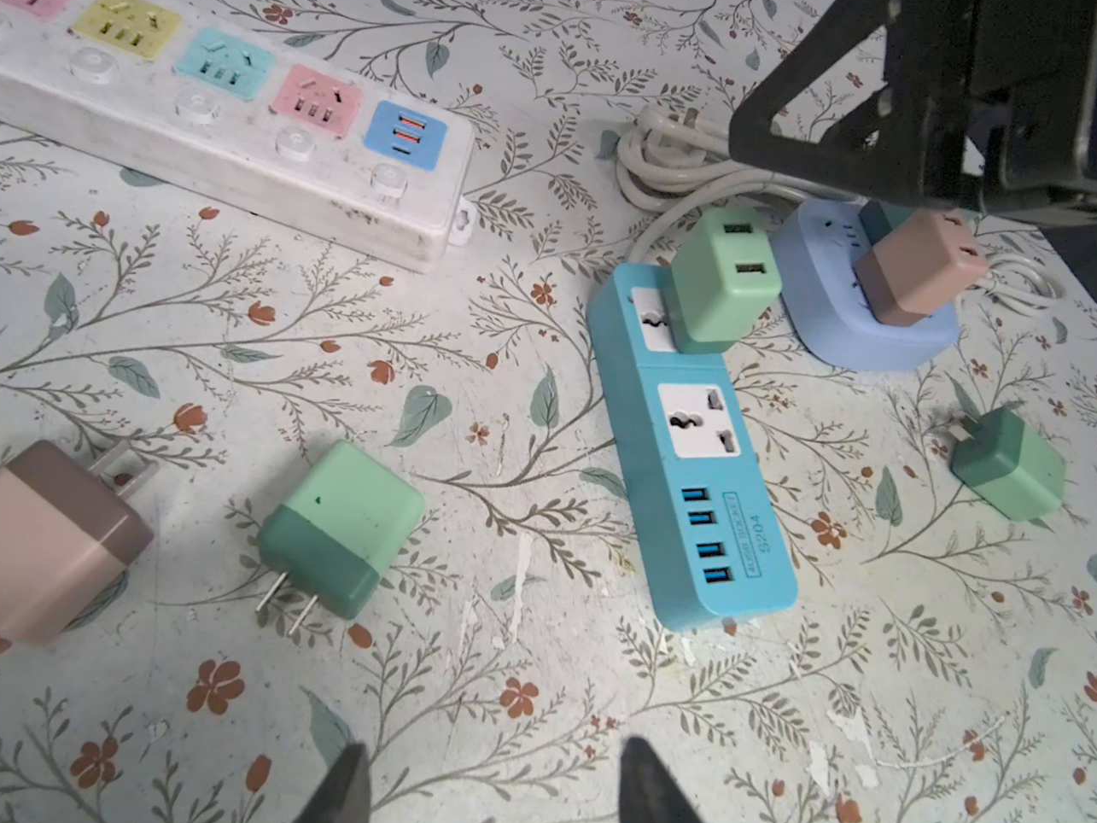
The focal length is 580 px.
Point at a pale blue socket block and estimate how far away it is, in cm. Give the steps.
Pixel: (820, 240)
Edge pixels: (781, 226), (919, 365)
Size in pixels = √((919 - 781)² + (365 - 226)²) = 196 px
Real size ≈ 11.0 cm
Distance from the camera = focal length × real size / size in pixels = 580 × 11.0 / 196 = 32.6 cm
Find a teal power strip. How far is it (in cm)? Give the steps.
Pixel: (718, 563)
Edge pixels: (645, 265), (730, 617)
Size in pixels = √((730 - 645)² + (617 - 265)²) = 362 px
Real size ≈ 15.6 cm
Distance from the camera = focal length × real size / size in pixels = 580 × 15.6 / 362 = 25.0 cm
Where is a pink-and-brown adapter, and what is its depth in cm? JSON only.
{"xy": [24, 553], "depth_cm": 16.7}
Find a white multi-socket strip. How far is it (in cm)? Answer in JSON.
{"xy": [120, 69], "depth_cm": 24.2}
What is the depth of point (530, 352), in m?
0.281
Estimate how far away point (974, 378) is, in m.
0.371
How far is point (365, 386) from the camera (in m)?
0.249
